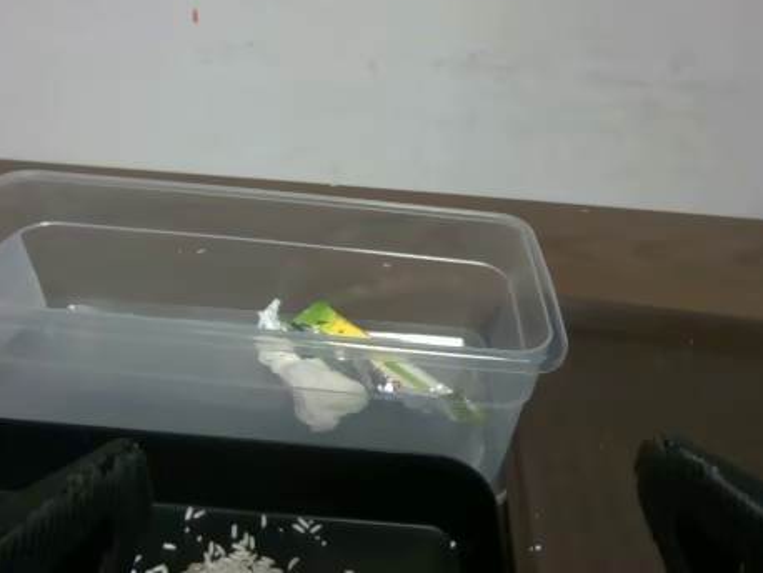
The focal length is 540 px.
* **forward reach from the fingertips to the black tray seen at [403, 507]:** 11 centimetres.
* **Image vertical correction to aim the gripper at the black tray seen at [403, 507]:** Down.
